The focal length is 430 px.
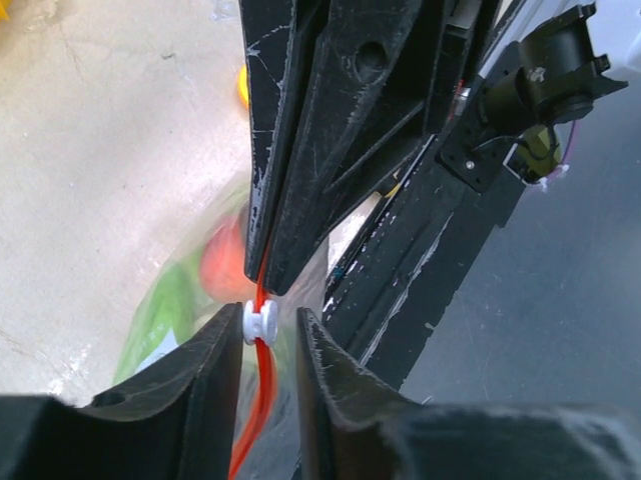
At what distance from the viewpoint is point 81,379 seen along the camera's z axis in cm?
34.7

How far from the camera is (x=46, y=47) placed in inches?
14.63

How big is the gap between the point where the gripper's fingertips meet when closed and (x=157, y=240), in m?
0.271

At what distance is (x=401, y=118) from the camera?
0.140 m

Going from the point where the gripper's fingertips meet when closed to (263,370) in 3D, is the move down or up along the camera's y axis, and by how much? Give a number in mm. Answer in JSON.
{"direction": "down", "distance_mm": 19}

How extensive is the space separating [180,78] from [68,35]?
0.346ft

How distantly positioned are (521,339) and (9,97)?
22.18 inches

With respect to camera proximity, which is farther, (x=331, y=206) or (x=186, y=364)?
(x=331, y=206)

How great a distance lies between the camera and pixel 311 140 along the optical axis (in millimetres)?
117

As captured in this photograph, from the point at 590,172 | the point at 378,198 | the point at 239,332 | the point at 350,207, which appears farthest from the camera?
the point at 590,172

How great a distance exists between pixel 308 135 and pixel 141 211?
309mm

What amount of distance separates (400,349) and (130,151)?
32.4cm

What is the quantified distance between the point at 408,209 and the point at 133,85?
0.301 metres

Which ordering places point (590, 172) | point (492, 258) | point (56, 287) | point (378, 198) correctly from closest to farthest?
point (56, 287) → point (378, 198) → point (492, 258) → point (590, 172)

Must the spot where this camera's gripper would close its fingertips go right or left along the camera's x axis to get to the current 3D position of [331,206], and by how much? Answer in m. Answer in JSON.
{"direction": "right", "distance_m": 0.021}

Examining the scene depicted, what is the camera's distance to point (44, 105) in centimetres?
36.5

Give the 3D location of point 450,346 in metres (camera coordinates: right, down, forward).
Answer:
(0.135, 0.112, 0.462)

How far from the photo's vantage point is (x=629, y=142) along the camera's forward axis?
1.948 ft

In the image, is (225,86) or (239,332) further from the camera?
(225,86)

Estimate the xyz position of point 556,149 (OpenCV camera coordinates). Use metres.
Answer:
(0.281, -0.108, 0.534)

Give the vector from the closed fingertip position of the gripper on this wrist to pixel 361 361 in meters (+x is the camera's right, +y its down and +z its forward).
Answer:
(0.056, 0.094, 0.279)

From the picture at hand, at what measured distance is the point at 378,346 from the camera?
0.435m

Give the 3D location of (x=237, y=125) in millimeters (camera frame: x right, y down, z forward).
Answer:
(-82, -113, 423)

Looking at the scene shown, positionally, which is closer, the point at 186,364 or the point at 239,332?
the point at 186,364

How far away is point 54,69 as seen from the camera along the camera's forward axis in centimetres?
37.2

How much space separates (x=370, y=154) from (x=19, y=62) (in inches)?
15.06

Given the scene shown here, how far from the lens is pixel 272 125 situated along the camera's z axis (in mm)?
123
